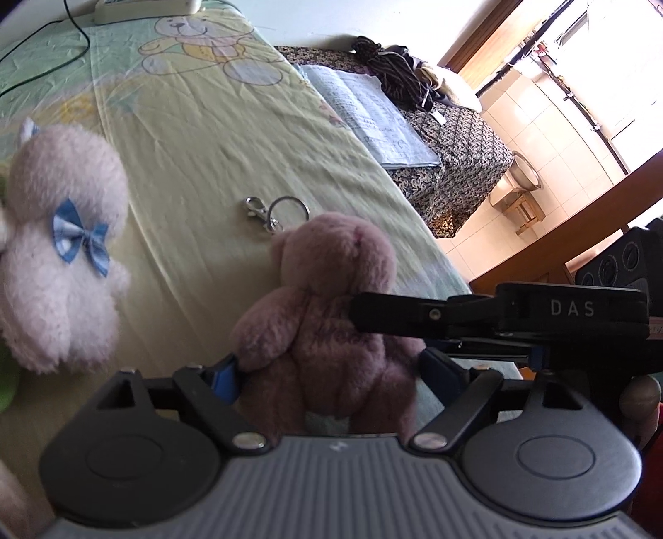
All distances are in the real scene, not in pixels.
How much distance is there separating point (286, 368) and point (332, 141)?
21.2 centimetres

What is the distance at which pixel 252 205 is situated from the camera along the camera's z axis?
0.198 meters

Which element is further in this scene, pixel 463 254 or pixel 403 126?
pixel 463 254

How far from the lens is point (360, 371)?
126 mm

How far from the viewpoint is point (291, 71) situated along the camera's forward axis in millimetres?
293

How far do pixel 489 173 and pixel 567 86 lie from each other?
154.1 centimetres

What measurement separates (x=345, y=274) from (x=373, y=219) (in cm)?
11.2

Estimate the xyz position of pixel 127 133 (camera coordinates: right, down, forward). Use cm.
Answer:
(-16.5, -10.9, 17.7)

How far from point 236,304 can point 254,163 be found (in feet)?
0.365

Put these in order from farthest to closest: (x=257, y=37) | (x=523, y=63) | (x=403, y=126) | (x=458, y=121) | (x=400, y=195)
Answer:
1. (x=523, y=63)
2. (x=458, y=121)
3. (x=403, y=126)
4. (x=257, y=37)
5. (x=400, y=195)

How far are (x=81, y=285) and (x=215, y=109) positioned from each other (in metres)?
0.194

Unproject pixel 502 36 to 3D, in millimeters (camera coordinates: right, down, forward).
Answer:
(615, -912, 792)

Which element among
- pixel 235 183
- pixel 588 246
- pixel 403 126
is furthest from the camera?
pixel 588 246

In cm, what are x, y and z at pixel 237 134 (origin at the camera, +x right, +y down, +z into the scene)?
(-8.3, -11.2, 22.0)

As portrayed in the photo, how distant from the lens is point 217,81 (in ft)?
0.784

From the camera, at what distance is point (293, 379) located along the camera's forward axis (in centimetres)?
12.5

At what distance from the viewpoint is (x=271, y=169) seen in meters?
0.219

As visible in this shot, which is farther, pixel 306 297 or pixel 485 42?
pixel 485 42

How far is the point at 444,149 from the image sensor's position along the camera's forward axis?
2.044ft

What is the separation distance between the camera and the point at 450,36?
30.99 inches

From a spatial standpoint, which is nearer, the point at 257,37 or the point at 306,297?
the point at 306,297

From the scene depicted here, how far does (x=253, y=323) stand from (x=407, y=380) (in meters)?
0.072

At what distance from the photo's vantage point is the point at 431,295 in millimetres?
234
